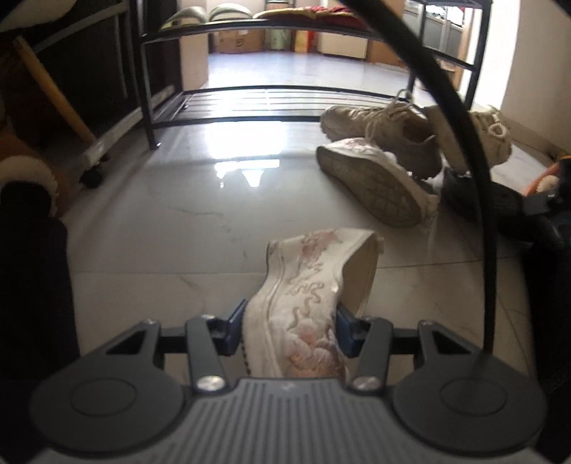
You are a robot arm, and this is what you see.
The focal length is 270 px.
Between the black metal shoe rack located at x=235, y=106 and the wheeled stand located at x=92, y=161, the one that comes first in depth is the wheeled stand.
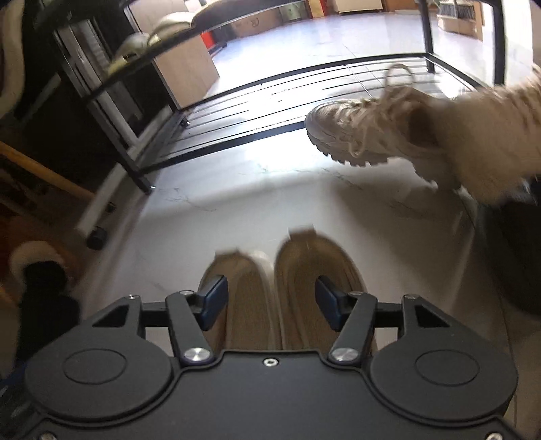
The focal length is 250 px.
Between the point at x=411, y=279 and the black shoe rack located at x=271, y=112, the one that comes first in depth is the point at x=411, y=279.
